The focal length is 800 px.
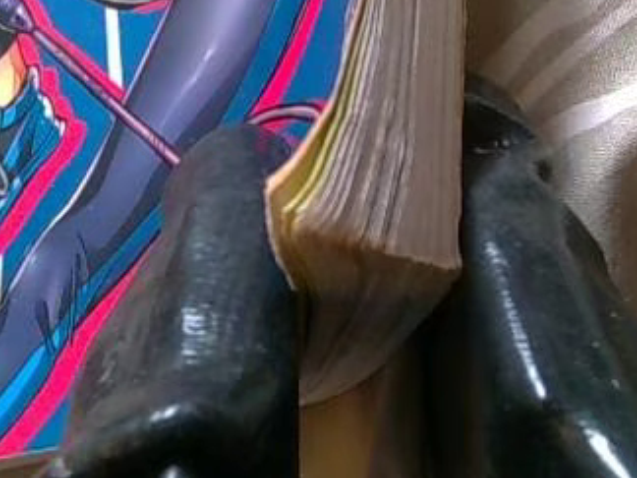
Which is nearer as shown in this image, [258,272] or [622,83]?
[258,272]

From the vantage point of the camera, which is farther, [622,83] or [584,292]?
[622,83]

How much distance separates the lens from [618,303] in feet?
0.221

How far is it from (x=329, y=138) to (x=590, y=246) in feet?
0.093

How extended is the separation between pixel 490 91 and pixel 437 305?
0.034 m

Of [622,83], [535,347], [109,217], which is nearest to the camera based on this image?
[535,347]

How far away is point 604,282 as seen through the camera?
0.070m

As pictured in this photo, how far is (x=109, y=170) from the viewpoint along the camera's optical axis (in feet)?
0.390

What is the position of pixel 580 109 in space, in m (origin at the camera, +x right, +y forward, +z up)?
(0.031, 0.092, 0.016)

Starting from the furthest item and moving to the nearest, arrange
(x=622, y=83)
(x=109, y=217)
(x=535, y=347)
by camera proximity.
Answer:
1. (x=109, y=217)
2. (x=622, y=83)
3. (x=535, y=347)

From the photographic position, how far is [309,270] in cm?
6.2

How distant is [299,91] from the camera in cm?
10.0

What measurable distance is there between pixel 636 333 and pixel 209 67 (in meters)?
0.069

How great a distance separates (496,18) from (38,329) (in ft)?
0.261

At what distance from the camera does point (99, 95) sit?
0.125 metres

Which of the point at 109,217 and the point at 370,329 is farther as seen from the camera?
the point at 109,217

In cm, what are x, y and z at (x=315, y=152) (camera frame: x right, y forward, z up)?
(0.0, 6.4, 0.7)

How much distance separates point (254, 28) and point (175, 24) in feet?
0.054

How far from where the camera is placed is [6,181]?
132 millimetres

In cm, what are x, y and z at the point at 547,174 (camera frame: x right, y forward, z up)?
(2.5, 8.5, 0.7)

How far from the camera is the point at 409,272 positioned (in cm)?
6.5

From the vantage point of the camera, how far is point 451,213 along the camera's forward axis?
7.0 centimetres

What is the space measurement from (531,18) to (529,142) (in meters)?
0.021
